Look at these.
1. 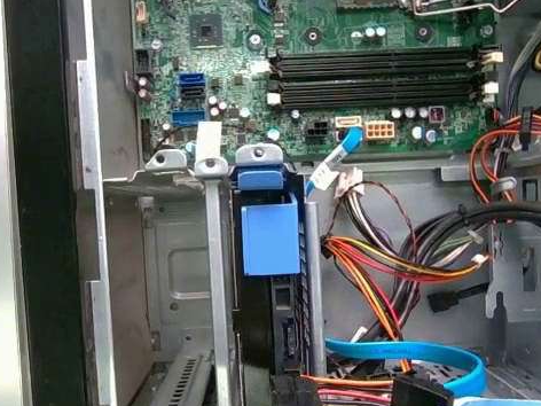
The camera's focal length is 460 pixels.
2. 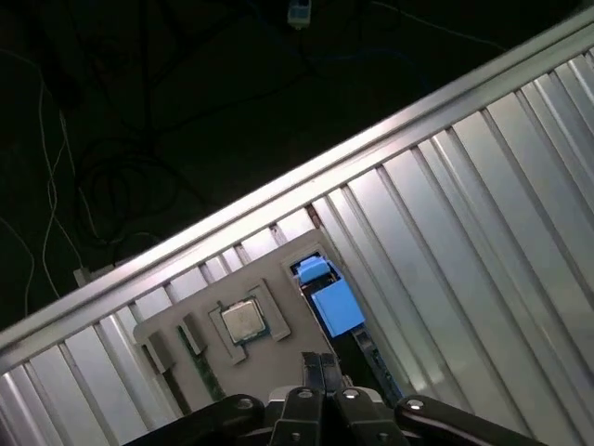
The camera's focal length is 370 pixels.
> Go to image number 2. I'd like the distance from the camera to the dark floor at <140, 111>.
approx. 1188 millimetres
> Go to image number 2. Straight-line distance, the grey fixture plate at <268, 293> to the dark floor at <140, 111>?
approx. 1072 millimetres
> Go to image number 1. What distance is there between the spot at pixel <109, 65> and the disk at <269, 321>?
approx. 174 millimetres
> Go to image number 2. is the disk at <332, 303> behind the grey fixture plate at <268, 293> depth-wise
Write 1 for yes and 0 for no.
0
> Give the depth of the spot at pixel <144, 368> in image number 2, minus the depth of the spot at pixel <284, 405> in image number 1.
219 millimetres
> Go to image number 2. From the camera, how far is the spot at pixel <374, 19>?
approx. 1210 millimetres
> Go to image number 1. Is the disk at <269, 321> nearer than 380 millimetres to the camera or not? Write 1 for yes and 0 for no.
1
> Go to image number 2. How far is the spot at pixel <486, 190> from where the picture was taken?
approx. 360 millimetres
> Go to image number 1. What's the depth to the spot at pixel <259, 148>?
approx. 168 millimetres
